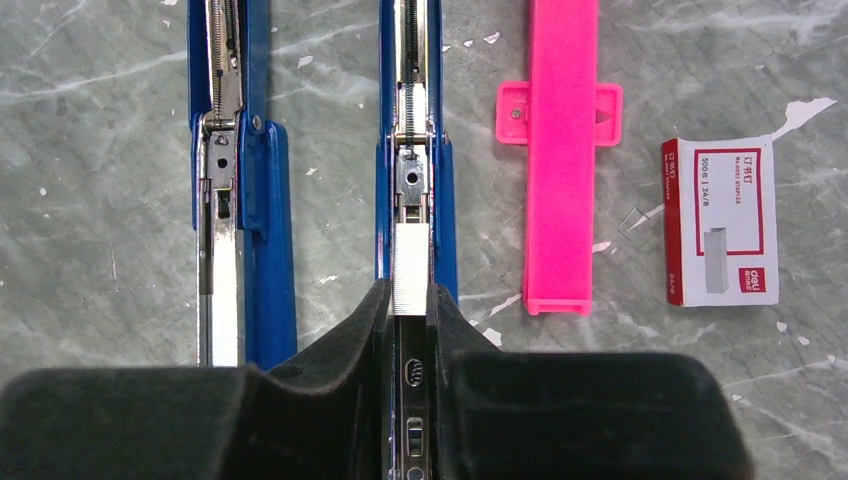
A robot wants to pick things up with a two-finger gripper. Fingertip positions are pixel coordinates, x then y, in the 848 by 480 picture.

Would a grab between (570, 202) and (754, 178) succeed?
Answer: No

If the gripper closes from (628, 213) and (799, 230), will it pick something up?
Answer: Yes

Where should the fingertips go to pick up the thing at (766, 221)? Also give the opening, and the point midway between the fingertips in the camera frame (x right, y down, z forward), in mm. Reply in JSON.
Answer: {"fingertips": [[641, 225], [788, 220]], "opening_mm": 62, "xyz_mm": [118, -6, 180]}

